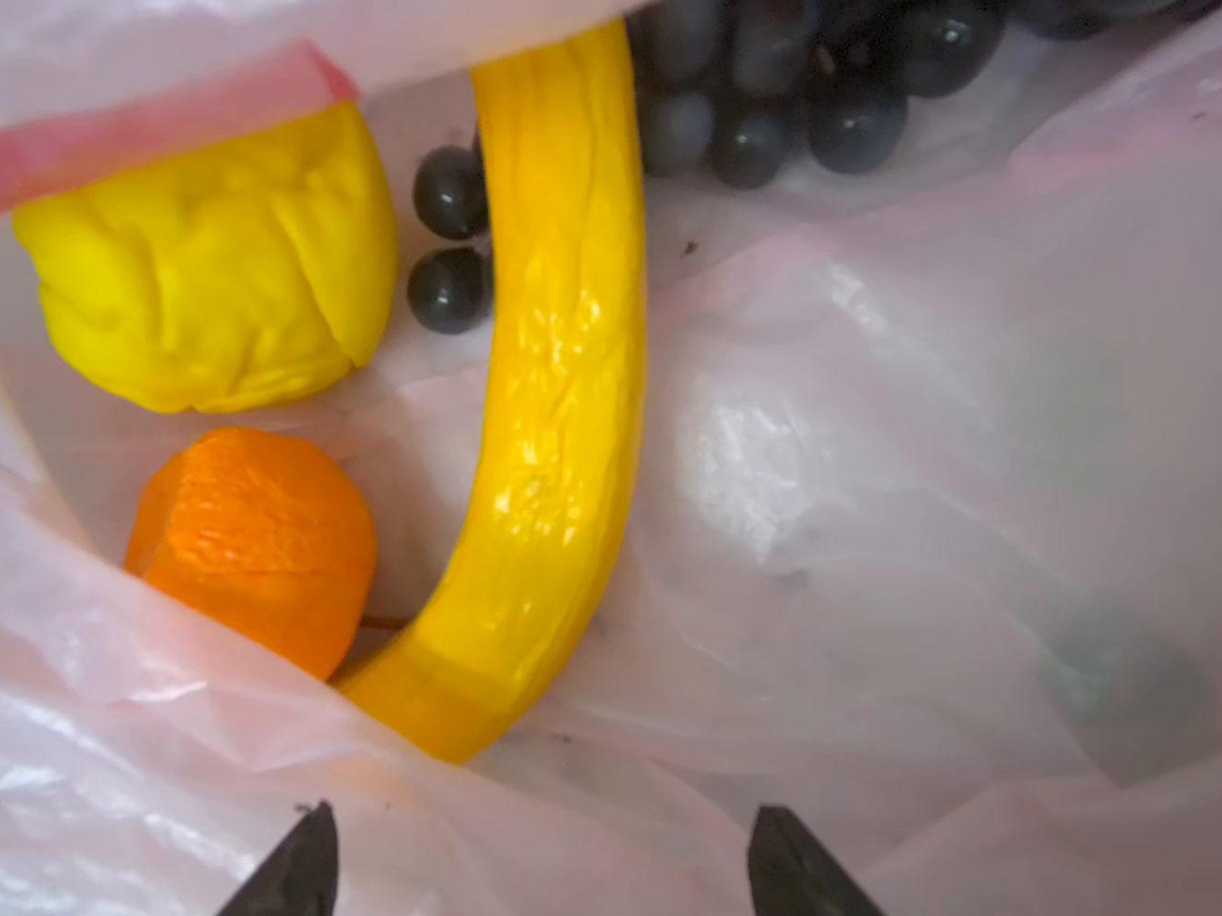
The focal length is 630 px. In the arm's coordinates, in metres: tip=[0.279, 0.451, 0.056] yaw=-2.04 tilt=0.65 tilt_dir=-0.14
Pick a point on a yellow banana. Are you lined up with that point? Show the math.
Yellow banana: pixel (461, 673)
Spot straight below the gripper: (583, 770)
Error right in the image ≈ -0.018 m
Error up in the image ≈ 0.021 m
Image right, in the arm's axes = (cos(yaw), sin(yaw)) = (cos(-2.04), sin(-2.04)) = (-0.452, -0.892)
Image up, in the arm's axes = (-sin(yaw), cos(yaw)) = (0.892, -0.452)
Move = error right * image right + error up * image up = -0.018 * (-0.452, -0.892) + 0.021 * (0.892, -0.452) = (0.027, 0.007) m
New position = tip + move = (0.279, 0.451) + (0.027, 0.007) = (0.306, 0.458) m
Distance to move = sqrt(0.027^2 + 0.007^2) = 0.028 m
Lined up (within 0.02 m)? 0.028 >= 0.02, so no
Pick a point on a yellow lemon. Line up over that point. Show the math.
Yellow lemon: pixel (213, 263)
Spot straight below the gripper: (583, 770)
Error right in the image ≈ -0.055 m
Error up in the image ≈ 0.089 m
Image right, in the arm's axes = (cos(yaw), sin(yaw)) = (cos(-2.04), sin(-2.04)) = (-0.452, -0.892)
Image up, in the arm's axes = (-sin(yaw), cos(yaw)) = (0.892, -0.452)
Move = error right * image right + error up * image up = -0.055 * (-0.452, -0.892) + 0.089 * (0.892, -0.452) = (0.104, 0.009) m
New position = tip + move = (0.279, 0.451) + (0.104, 0.009) = (0.383, 0.460) m
Distance to move = sqrt(0.104^2 + 0.009^2) = 0.104 m
Lined up already (within 0.02 m)? 0.104 >= 0.02, so no
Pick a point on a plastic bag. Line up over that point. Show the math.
Plastic bag: pixel (1049, 411)
Spot straight below the gripper: (583, 770)
Error right in the image ≈ 0.094 m
Error up in the image ≈ 0.068 m
Image right, in the arm's axes = (cos(yaw), sin(yaw)) = (cos(-2.04), sin(-2.04)) = (-0.452, -0.892)
Image up, in the arm's axes = (-sin(yaw), cos(yaw)) = (0.892, -0.452)
Move = error right * image right + error up * image up = 0.094 * (-0.452, -0.892) + 0.068 * (0.892, -0.452) = (0.018, -0.115) m
New position = tip + move = (0.279, 0.451) + (0.018, -0.115) = (0.297, 0.336) m
Distance to move = sqrt(0.018^2 + (-0.115)^2) = 0.116 m
Lined up already (within 0.02 m)? 0.116 >= 0.02, so no
